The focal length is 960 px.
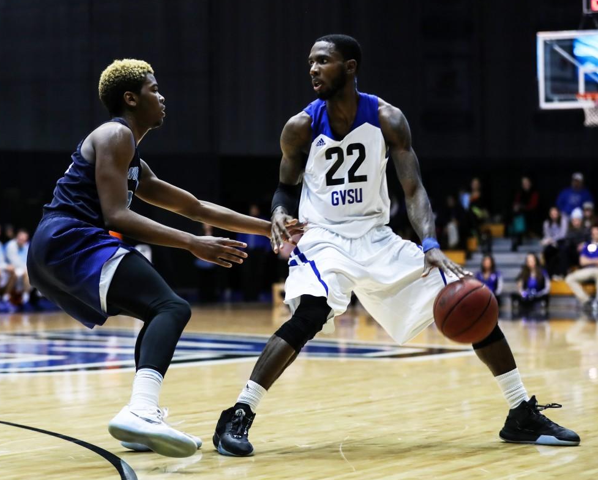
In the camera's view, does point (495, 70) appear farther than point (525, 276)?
Yes

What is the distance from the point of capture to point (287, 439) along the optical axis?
466cm

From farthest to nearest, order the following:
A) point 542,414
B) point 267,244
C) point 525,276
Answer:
1. point 267,244
2. point 525,276
3. point 542,414

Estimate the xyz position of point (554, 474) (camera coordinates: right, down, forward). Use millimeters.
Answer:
(1018, 936, 3811)

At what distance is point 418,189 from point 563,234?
43.6 ft

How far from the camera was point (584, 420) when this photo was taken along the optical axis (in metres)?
5.14

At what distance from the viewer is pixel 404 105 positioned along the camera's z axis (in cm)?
2149

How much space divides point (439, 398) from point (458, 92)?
16.3 m

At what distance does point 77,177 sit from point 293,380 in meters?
3.32

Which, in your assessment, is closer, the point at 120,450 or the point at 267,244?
the point at 120,450

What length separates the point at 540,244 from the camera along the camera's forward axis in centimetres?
1913

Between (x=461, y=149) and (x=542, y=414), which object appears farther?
(x=461, y=149)

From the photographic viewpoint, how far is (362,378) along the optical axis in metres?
7.24

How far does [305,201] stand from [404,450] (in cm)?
134

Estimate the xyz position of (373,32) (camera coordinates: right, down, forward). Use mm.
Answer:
(1678, -4676, 21498)

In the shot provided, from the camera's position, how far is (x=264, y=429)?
16.3 feet

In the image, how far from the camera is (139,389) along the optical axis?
397 cm

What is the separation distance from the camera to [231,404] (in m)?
5.87

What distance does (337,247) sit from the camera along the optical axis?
4653mm

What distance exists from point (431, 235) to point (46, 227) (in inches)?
69.8

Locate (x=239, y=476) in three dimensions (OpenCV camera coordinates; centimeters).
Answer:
(-24, 94, 382)

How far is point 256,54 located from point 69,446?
1692 cm

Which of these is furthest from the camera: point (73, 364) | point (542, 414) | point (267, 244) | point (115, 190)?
point (267, 244)
